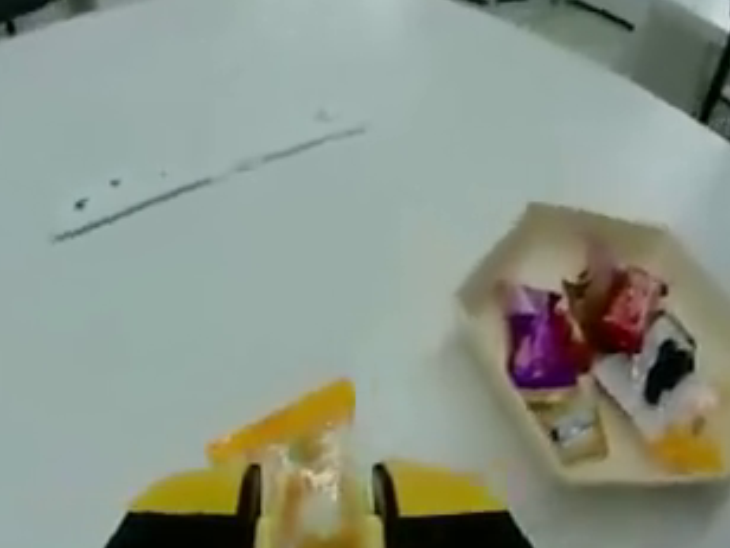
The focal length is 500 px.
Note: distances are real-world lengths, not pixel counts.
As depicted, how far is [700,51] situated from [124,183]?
2.189 m

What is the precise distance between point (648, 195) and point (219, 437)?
41.7cm

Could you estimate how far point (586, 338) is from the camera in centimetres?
26.7

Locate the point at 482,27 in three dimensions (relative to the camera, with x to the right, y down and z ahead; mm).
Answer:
(196, -390, 720)

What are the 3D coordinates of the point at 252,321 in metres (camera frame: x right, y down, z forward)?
(-0.064, 0.027, 0.281)

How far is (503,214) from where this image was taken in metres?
0.372

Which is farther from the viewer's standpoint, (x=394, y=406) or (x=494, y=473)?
(x=394, y=406)

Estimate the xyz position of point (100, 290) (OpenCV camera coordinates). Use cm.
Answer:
(-16.5, 1.2, 28.3)

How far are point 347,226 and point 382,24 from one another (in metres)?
0.468

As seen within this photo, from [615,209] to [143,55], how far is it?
0.565 metres

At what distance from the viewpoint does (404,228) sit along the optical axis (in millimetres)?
350

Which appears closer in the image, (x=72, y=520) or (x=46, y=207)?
(x=72, y=520)

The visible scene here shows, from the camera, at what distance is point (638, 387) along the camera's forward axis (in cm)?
24.1

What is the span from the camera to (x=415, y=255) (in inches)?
13.09

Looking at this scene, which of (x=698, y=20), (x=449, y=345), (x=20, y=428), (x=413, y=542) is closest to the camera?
(x=413, y=542)

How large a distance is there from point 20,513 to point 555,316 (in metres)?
0.298

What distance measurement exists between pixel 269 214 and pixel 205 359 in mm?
127

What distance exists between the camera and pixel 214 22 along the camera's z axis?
64.5cm

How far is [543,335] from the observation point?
0.256 meters

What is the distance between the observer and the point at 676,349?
25.4 centimetres

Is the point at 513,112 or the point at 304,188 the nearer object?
the point at 304,188

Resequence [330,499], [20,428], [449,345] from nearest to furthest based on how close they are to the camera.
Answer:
[330,499] < [20,428] < [449,345]

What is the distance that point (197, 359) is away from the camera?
0.848 feet
